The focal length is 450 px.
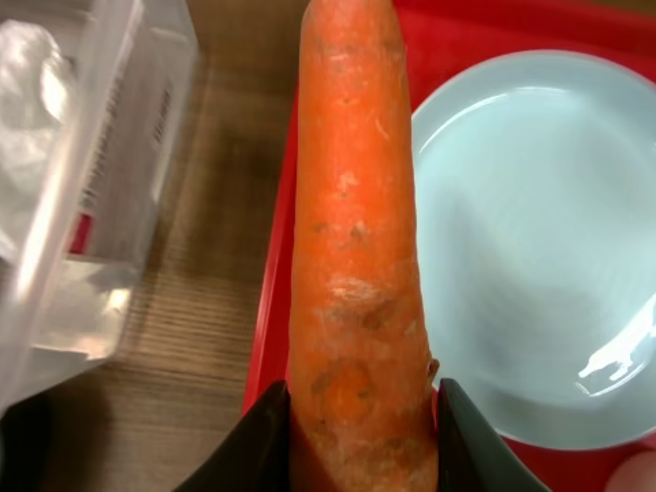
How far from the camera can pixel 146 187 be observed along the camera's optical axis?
184 mm

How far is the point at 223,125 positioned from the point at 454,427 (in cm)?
18.8

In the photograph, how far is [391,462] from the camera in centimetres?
7.5

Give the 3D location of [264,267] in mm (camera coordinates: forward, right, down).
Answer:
(212, -29, 10)

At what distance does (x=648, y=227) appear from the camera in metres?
0.21

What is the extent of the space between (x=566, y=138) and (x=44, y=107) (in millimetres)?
240

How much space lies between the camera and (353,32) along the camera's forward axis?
0.09 metres

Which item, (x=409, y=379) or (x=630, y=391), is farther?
(x=630, y=391)

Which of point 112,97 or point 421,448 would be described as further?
point 112,97

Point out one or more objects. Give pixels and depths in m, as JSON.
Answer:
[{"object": "orange carrot", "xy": [356, 246], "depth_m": 0.084}]

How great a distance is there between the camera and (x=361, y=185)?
8.7cm

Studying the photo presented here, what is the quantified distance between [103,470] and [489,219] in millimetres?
209

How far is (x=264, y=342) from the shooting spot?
190mm

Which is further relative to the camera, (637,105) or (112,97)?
(637,105)

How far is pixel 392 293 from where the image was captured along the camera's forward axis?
83mm

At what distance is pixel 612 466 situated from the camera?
0.654 ft

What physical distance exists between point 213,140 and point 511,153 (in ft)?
0.48

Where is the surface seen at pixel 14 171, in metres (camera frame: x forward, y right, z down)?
(0.185, -0.123, -0.029)
